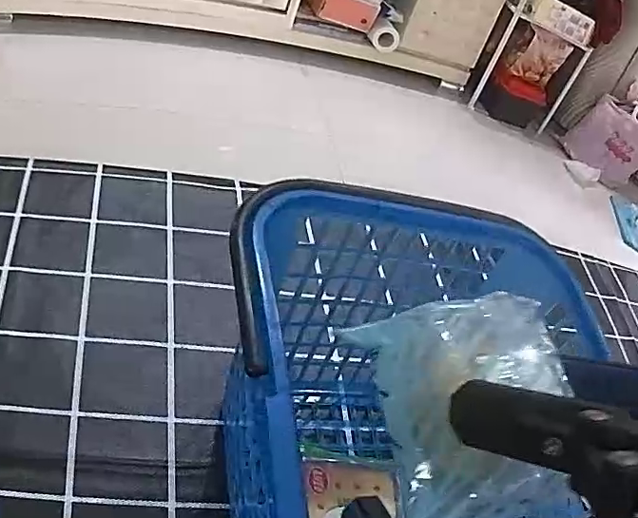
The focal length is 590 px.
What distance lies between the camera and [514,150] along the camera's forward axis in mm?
1706

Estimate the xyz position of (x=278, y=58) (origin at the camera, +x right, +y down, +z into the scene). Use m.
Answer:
(-0.090, -0.557, 1.560)

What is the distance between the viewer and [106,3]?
1341mm

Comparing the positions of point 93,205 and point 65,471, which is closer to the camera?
point 65,471

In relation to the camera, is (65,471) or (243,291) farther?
(65,471)

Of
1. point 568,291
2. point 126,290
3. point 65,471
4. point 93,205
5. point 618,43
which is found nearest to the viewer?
point 65,471

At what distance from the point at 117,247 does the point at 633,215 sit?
1837 millimetres

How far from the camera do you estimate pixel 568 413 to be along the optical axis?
0.13 m

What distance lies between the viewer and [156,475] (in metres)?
0.27

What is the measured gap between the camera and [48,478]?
0.802 ft

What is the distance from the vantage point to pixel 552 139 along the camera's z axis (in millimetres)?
1901

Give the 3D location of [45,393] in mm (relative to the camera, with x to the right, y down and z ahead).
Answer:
(-141, 69, 273)

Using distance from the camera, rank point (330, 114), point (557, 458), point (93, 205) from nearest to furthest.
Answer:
point (557, 458), point (93, 205), point (330, 114)

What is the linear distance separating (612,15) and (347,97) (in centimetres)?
91.1

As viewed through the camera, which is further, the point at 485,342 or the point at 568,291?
the point at 568,291

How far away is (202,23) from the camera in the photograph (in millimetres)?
1454

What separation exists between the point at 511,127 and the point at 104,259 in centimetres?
170.8

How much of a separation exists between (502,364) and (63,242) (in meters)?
0.28

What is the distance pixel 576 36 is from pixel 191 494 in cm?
178.3

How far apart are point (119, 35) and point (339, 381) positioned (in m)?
1.36

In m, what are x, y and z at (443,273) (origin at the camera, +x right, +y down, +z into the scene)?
(0.064, 0.006, 0.295)

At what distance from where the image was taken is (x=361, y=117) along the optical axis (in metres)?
1.48

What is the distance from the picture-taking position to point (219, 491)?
0.28 metres
